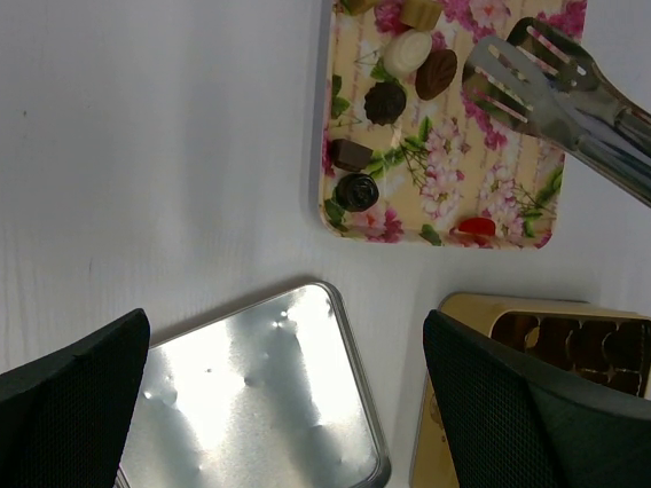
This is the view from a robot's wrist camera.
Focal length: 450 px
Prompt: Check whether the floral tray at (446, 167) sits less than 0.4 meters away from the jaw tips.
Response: Yes.

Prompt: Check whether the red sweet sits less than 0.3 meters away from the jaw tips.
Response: Yes.

